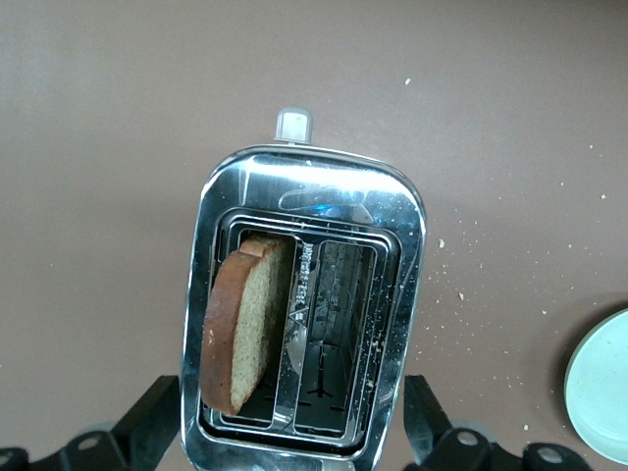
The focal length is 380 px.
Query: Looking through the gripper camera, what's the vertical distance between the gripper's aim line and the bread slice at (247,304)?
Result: Up 0.8 inches.
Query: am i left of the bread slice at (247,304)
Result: No.
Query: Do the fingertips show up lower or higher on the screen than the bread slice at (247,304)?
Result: Lower.
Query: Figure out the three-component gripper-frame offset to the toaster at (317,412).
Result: Right 0.4 inches, down 3.1 inches, forward 4.5 inches.
